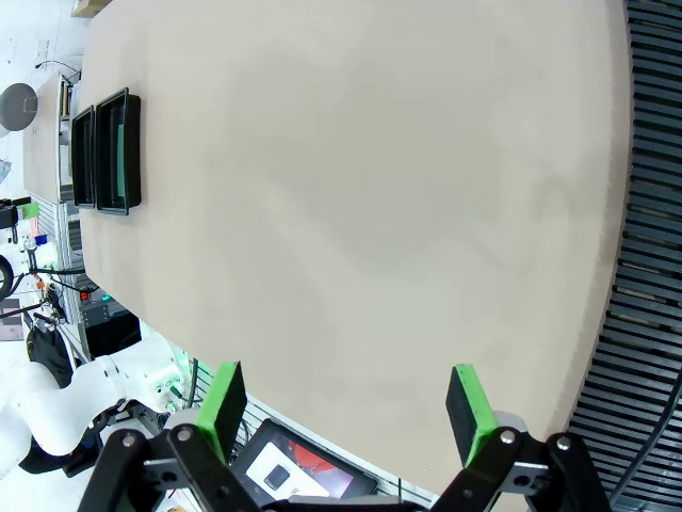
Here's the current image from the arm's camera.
foreground pick, the surface at (19, 286) vs the surface at (181, 172): the surface at (181, 172)
depth at the surface at (642, 349): 17.6 centimetres
the surface at (100, 79) vs the surface at (223, 336) nearer: the surface at (223, 336)
viewer distance to the surface at (591, 141): 18.8 centimetres
the surface at (591, 141) / the surface at (642, 349) distance: 13.1 centimetres
